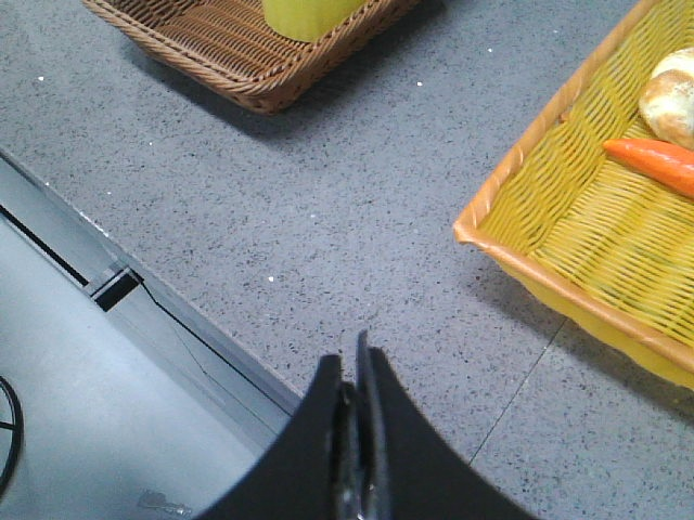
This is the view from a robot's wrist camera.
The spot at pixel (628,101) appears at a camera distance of 0.430 m.
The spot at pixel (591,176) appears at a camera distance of 0.405 m.
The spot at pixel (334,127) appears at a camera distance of 0.468 m.
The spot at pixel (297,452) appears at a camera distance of 0.076 m.
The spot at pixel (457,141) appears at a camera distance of 0.452 m.
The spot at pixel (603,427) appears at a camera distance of 0.314 m.
